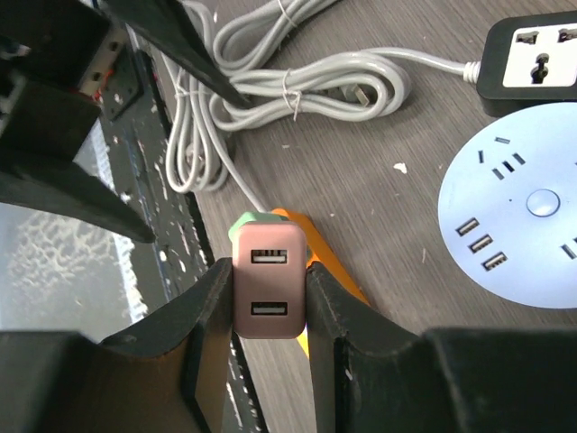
the spot at (53, 210) vs the spot at (228, 35) farther = the spot at (228, 35)
shallower of the spot at (244, 401) and the spot at (2, 273) = the spot at (244, 401)
nearest to cam (the spot at (43, 78)|the spot at (394, 133)) = the spot at (43, 78)
